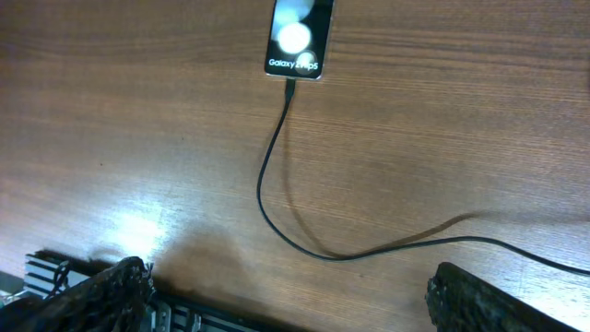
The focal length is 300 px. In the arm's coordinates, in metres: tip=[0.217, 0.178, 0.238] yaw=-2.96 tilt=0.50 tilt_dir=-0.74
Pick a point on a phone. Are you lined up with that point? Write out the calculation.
Phone: at (301, 17)
Where the gripper would land: (363, 190)
Offset right in the picture: about -0.071 m
Offset up in the picture: about 0.195 m
Picture right, in the arm's axes = (cos(yaw), sin(yaw)) = (cos(-2.96), sin(-2.96)) = (-0.984, -0.181)
Picture up, in the arm's axes = (-sin(yaw), cos(yaw)) = (0.181, -0.984)
Move = offset right * picture right + offset up * picture up = -0.071 * (-0.984, -0.181) + 0.195 * (0.181, -0.984) = (0.105, -0.179) m
New position = tip + move = (0.217, 0.178) + (0.105, -0.179) = (0.322, -0.001) m
Distance to move = sqrt(0.105^2 + (-0.179)^2) = 0.208 m
Lined up (within 0.02 m)? 0.208 >= 0.02, so no
